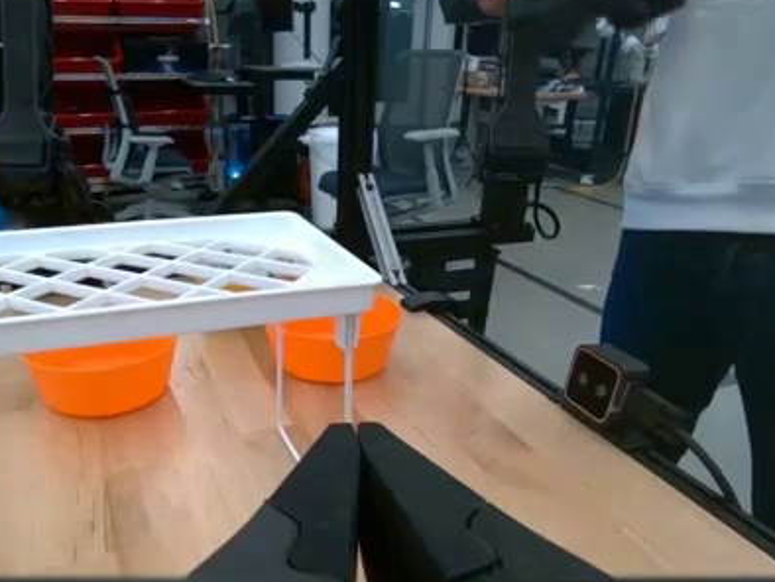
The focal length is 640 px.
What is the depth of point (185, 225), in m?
0.36
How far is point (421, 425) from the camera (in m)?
0.45
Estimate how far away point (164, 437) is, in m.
0.44
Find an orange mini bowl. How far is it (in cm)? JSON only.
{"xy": [103, 380], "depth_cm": 44.0}
